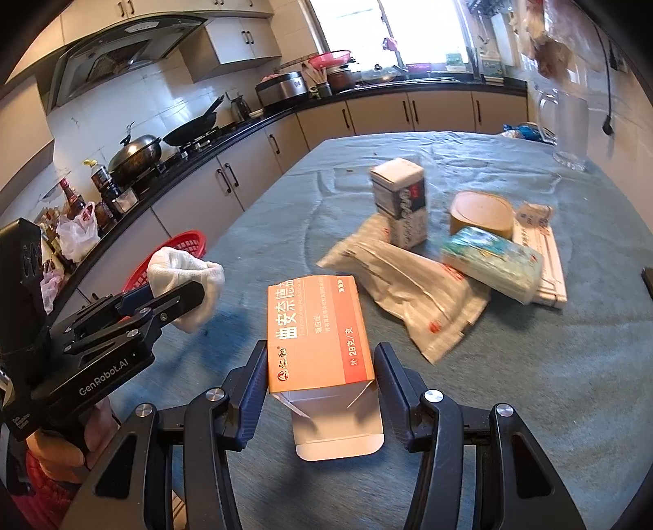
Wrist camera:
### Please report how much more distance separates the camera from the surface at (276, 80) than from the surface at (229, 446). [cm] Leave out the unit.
111.6

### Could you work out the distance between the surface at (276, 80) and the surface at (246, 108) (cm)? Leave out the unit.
34.1

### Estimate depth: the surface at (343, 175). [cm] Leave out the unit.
38.0

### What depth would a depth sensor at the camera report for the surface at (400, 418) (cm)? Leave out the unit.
7.1

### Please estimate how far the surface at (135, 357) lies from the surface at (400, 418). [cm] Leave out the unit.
12.3

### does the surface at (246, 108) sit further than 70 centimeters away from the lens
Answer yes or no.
yes

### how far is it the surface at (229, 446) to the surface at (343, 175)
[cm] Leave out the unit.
39.4

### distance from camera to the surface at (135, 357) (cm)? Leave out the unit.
9.6

